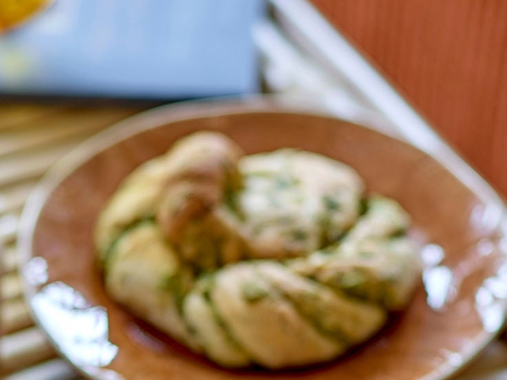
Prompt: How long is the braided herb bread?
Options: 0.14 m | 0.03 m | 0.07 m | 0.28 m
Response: 0.14 m

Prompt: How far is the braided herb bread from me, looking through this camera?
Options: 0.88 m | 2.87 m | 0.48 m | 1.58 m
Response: 0.88 m

